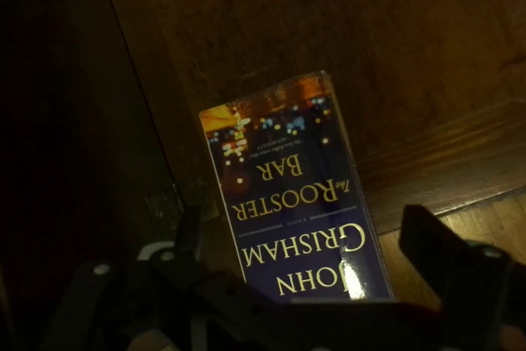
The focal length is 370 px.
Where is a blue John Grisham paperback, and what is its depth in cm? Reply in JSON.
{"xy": [306, 240], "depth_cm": 28.1}
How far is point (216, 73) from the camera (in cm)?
33.7
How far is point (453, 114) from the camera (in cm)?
28.8
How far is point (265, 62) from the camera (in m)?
0.33
